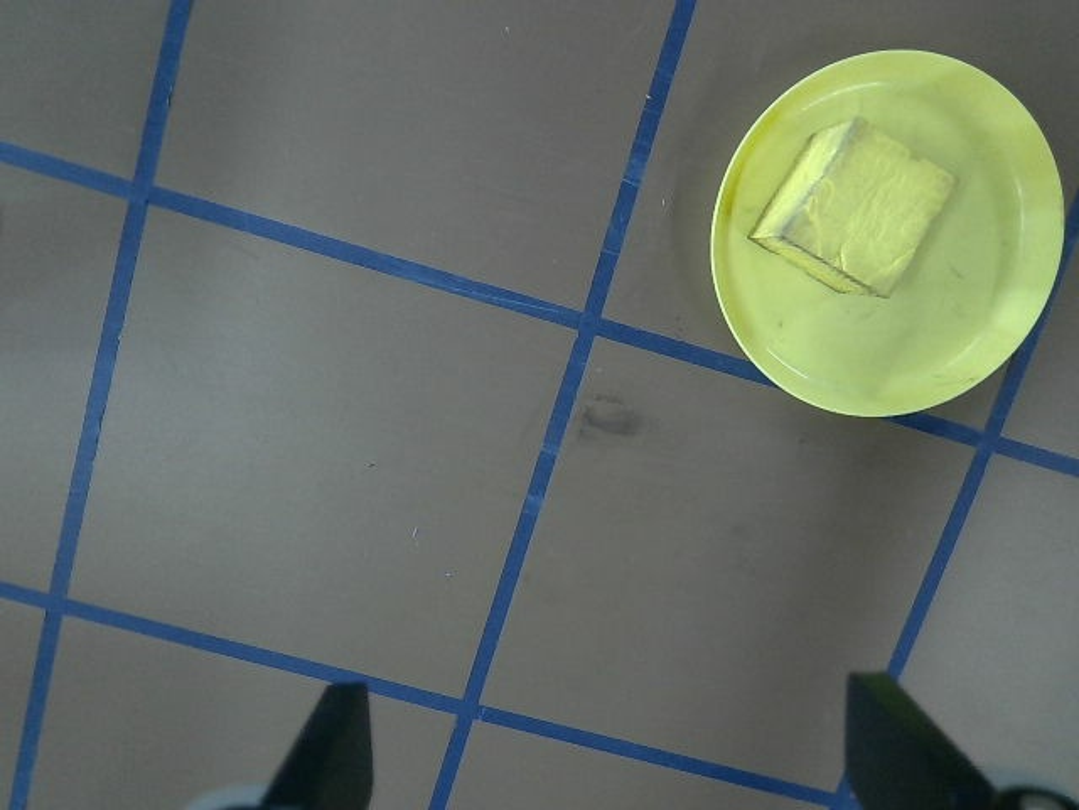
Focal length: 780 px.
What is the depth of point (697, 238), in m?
0.41
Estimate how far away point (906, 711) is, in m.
0.13
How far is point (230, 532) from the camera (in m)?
0.44
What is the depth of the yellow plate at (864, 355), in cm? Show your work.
Actual size ~ 18.4 cm
Edges: (887, 51), (887, 414)
Apparent size = 414 - 51 = 363 px
Distance from the camera = focal length * actual size / apparent size = 780 * 18.4 / 363 = 39.5 cm
